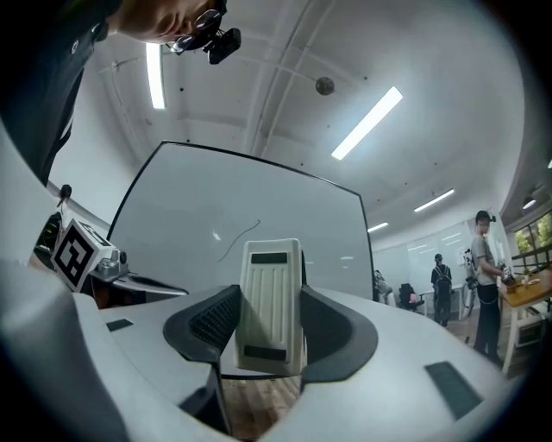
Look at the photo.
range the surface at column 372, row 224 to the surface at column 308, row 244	4.98 metres
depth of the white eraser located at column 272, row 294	0.09 metres
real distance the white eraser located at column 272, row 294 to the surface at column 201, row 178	0.54 metres
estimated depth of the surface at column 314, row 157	2.56 metres
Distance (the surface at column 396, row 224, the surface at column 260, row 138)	5.09 metres
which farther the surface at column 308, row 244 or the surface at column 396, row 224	The surface at column 396, row 224
